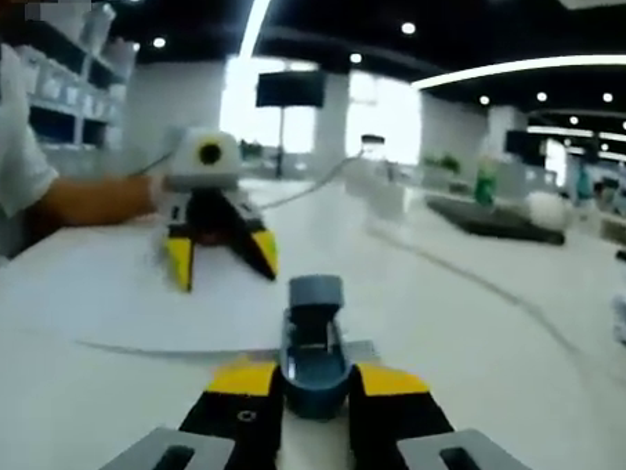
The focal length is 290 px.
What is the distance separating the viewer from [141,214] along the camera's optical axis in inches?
15.06

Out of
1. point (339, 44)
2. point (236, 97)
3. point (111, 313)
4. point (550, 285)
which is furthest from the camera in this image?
point (236, 97)

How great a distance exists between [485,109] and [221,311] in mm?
6449

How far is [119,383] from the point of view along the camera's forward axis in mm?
104

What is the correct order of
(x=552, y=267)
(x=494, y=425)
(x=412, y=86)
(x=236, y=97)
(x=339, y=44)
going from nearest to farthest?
(x=494, y=425) < (x=552, y=267) < (x=339, y=44) < (x=236, y=97) < (x=412, y=86)

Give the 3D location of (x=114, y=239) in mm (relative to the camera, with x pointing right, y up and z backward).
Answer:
(-248, -6, -306)

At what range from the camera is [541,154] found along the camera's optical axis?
316.6 cm

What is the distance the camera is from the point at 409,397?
7.8 cm

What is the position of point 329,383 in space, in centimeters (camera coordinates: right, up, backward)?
(0.7, -5.8, -10.5)

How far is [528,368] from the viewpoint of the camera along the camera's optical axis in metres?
0.125

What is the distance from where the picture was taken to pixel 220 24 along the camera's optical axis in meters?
3.073

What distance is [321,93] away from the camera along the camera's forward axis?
212.7 centimetres

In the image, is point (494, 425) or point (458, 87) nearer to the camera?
point (494, 425)

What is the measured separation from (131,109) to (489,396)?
4.911 metres

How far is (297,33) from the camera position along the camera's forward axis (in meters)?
3.359

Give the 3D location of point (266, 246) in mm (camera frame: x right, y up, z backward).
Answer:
(-41, -10, -254)

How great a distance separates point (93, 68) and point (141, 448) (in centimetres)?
330.0

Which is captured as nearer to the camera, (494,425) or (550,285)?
(494,425)

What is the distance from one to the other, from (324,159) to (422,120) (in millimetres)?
2039

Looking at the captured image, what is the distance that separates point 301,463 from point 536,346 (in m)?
0.167

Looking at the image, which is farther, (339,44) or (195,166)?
(339,44)

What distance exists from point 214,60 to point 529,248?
4.711 meters

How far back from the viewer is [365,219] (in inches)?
20.43
